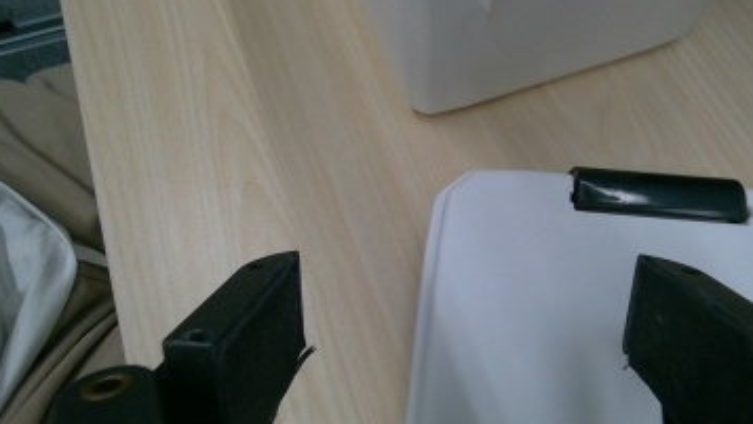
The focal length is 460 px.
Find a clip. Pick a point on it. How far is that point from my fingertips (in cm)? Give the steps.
Where the fingertips would meet: pixel (455, 271), depth ≈ 11.2 cm
Clip: pixel (657, 193), depth ≈ 18.2 cm
Ahead = object depth − fingertip depth = 18.2 − 11.2 = 7.0 cm
Right of the fingertips ≈ 8.6 cm
Down from the fingertips ≈ -2.7 cm
Straight-line distance = √(ahead² + right² + down²) = √(7.0² + 8.6² + (-2.7)²) = 11.4 cm
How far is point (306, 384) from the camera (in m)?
0.19
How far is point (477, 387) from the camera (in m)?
0.16
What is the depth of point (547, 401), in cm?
15.8
